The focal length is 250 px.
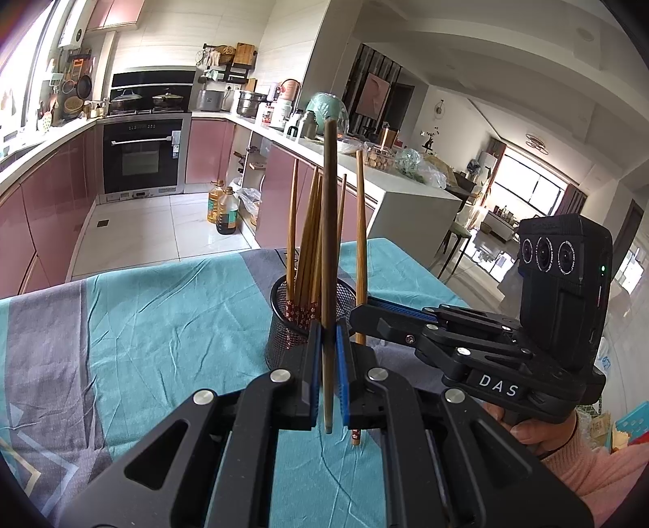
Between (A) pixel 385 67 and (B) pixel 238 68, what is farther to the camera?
(A) pixel 385 67

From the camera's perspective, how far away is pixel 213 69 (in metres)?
1.811

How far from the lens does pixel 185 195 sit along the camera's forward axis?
6.740 feet

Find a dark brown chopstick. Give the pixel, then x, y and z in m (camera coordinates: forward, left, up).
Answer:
(329, 228), at (0.108, -0.001, 0.015)

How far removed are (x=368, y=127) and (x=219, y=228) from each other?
3.087 m

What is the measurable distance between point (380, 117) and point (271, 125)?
279.9 cm

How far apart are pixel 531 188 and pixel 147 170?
6886 mm

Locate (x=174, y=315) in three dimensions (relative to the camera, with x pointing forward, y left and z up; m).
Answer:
(0.261, 0.187, -0.064)

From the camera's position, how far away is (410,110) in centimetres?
368.4

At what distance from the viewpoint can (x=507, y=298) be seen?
2612 mm

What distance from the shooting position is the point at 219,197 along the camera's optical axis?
5.571 ft

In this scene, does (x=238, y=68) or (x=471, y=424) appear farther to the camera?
(x=238, y=68)

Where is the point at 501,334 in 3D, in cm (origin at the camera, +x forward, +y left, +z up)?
(13.3, -11.7, -4.8)

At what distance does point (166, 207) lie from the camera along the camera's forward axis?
5.949 ft

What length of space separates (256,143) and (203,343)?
1587mm

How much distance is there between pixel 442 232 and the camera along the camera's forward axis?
110.9 cm

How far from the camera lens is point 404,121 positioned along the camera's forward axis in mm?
3737

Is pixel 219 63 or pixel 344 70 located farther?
pixel 219 63
